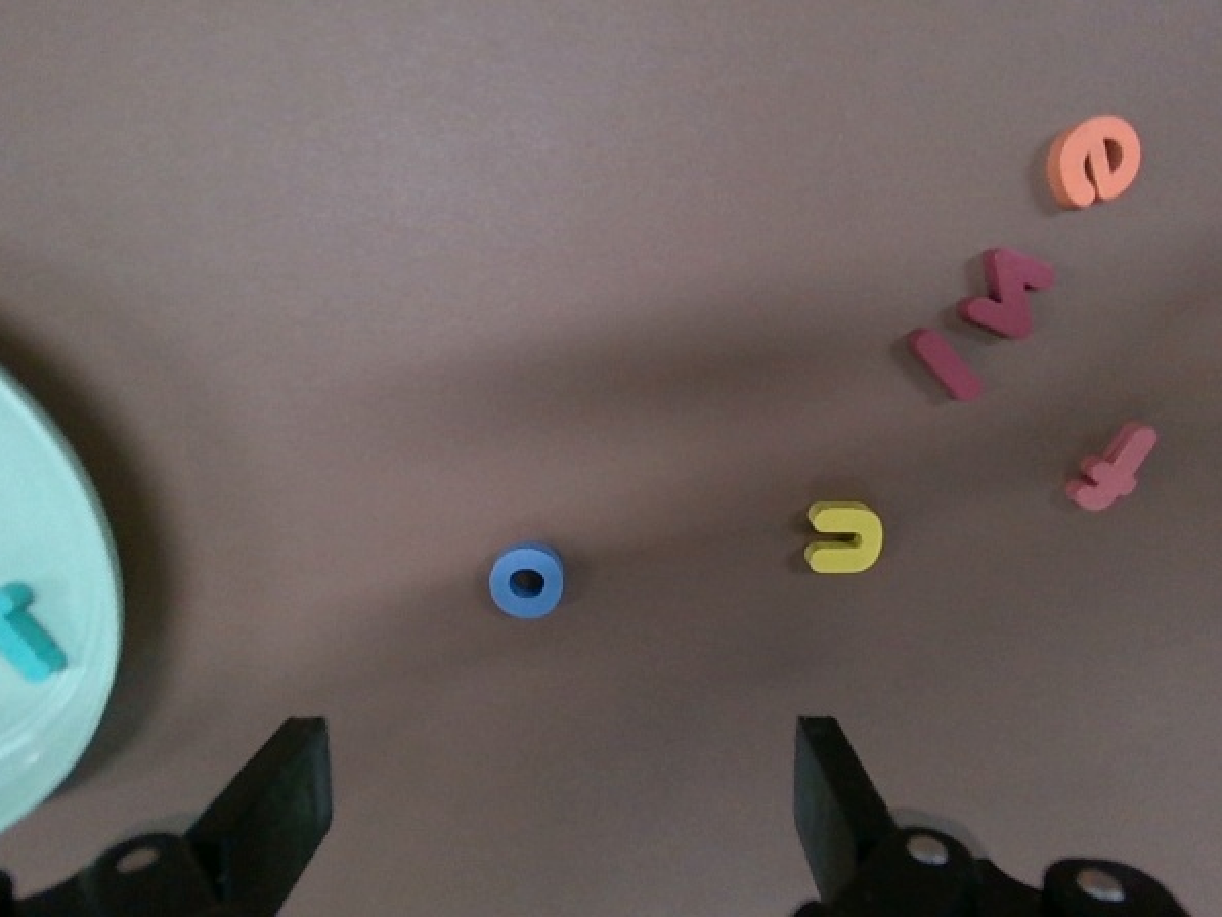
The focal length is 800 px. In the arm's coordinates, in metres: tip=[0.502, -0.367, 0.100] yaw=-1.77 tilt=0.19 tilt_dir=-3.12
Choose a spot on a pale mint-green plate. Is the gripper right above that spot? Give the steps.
Pale mint-green plate: pixel (27, 512)
Spot straight below the gripper: (569, 535)
Offset right in the image ≈ -0.170 m
Offset up in the image ≈ 0.019 m
Image right, in the arm's axes = (cos(yaw), sin(yaw)) = (cos(-1.77), sin(-1.77)) = (-0.198, -0.980)
Image up, in the arm's axes = (-sin(yaw), cos(yaw)) = (0.980, -0.198)
Move = offset right * image right + offset up * image up = -0.170 * (-0.198, -0.980) + 0.019 * (0.980, -0.198) = (0.052, 0.163) m
Goal = tip + move = (0.502, -0.367) + (0.052, 0.163) = (0.554, -0.204) m
Length of the move = sqrt(0.052^2 + 0.163^2) = 0.171 m
Lined up (within 0.02 m)? 0.171 >= 0.02, so no
